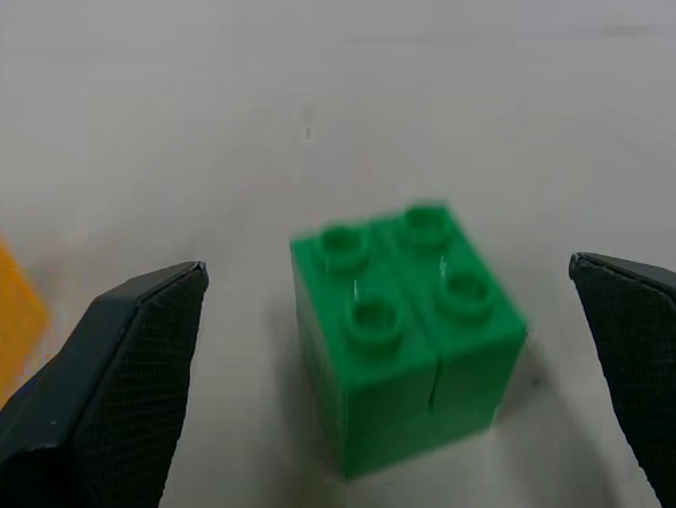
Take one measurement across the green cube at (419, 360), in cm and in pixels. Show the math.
Real size ≈ 4.9 cm
Edges: (371, 220), (448, 443)
Size in pixels = √((448 - 371)² + (443 - 220)²) = 236 px
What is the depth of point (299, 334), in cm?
12.6
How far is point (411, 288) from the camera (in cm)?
9.8
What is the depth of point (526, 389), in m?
0.12
